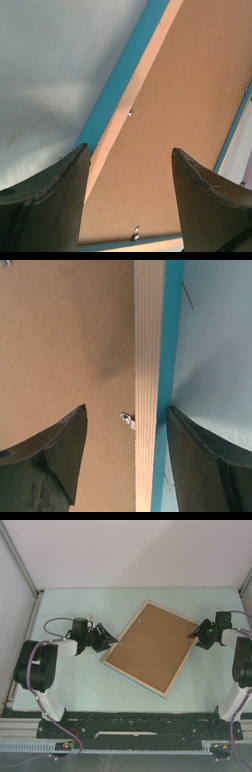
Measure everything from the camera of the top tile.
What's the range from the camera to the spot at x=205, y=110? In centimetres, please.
about 32.1cm
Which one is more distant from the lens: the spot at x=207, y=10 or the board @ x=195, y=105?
the board @ x=195, y=105
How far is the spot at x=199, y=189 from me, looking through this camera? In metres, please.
about 0.082m
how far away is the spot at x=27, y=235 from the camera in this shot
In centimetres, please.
about 6.2cm
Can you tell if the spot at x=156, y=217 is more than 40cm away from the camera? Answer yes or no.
no
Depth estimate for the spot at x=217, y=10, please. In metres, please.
about 0.262m
